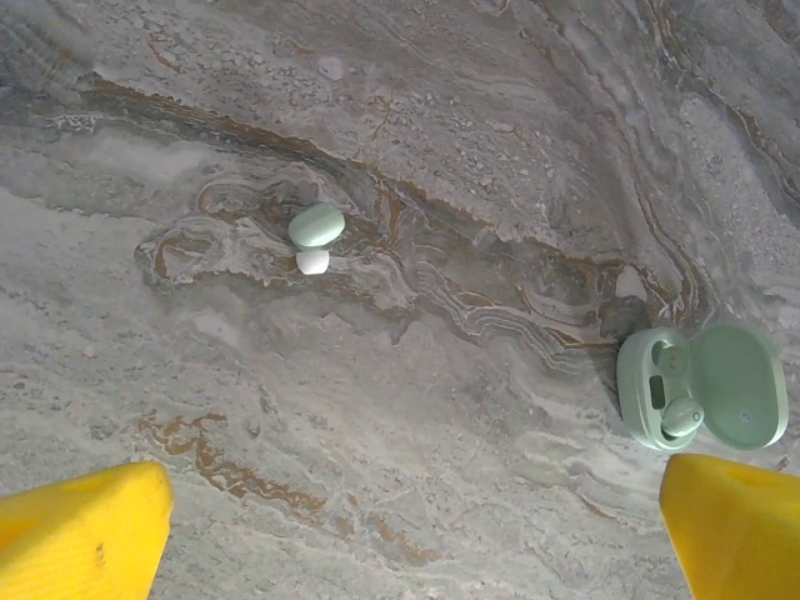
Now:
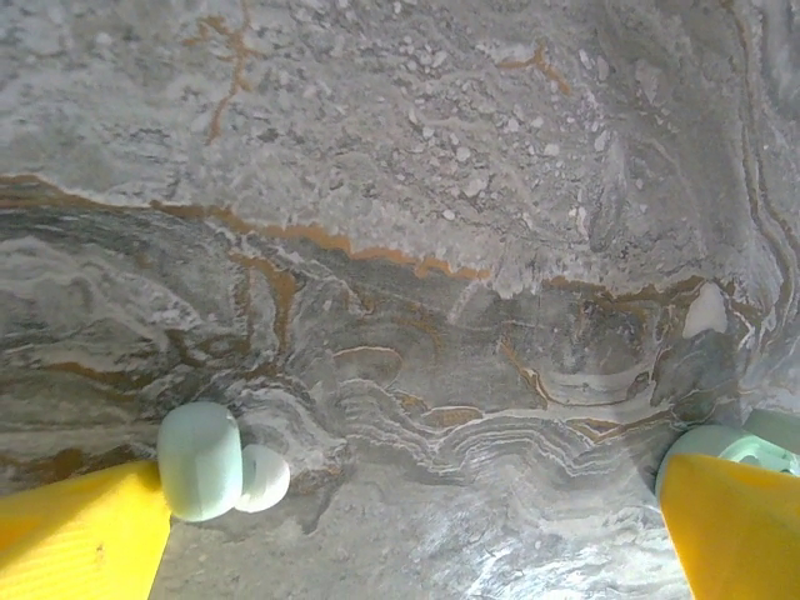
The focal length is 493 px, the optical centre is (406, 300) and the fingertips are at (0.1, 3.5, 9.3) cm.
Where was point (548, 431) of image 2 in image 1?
[532, 329]
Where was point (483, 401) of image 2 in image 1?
[492, 296]
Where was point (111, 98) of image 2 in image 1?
[340, 118]
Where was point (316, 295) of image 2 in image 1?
[409, 214]
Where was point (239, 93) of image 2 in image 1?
[386, 123]
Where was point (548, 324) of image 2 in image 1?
[528, 262]
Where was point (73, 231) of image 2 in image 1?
[317, 163]
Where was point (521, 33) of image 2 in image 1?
[506, 119]
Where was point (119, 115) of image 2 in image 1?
[342, 124]
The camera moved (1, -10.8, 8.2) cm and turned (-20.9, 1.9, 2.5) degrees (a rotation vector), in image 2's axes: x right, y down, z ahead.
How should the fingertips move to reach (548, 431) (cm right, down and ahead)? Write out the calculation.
Match in image 1: (532, 329)
Lens distortion: small
Without the rotation = (532, 329) rotated by (20.9, -1.9, -2.5) degrees = (517, 139)
Disparity in y = 139 − 431 = -292 px
Pixels from centre = 139 − 300 = -161 px
Depth = (focal length × move down − pixels from centre × move ahead) / disparity = (493 × (-10.8) − (-161) × 8.2) / (-292) = (-5324.4 − (-1320.2)) / (-292) = -4004.2 / (-292) = 13.7 cm
Right of the camera = (x − centre x) × depth / focal length = (548 − 406) × 13.7 / 493 = 3.9 cm
Down from the camera = (y − centre y) × depth / focal length = (431 − 300) × 13.7 / 493 = 3.6 cm
From the fingertips = (right, down, depth) − fingertips = (3.9, 3.6, 13.7) − (0.1, 3.5, 9.3) = (3.8, 0.1, 4.4) cm
If I closed now, would that point be between the fingertips? no
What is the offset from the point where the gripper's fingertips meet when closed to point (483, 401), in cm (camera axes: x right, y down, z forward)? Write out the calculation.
Match in image 1: (492, 296)
Lens distortion: small
Without the rotation = (492, 296) rotated by (20.9, -1.9, -2.5) degrees = (476, 104)
Disparity in y = 104 − 401 = -297 px
Pixels from centre = 104 − 300 = -196 px
Depth = (focal length × move down − pixels from centre × move ahead) / disparity = (493 × (-10.8) − (-196) × 8.2) / (-297) = (-5324.4 − (-1607.2)) / (-297) = -3717.2 / (-297) = 12.5 cm
Right of the camera = (x − centre x) × depth / focal length = (483 − 406) × 12.5 / 493 = 2.0 cm
Down from the camera = (y − centre y) × depth / focal length = (401 − 300) × 12.5 / 493 = 2.6 cm
From the fingertips = (right, down, depth) − fingertips = (2.0, 2.6, 12.5) − (0.1, 3.5, 9.3) = (1.9, -0.9, 3.2) cm
If I closed now, would that point be between the fingertips? no
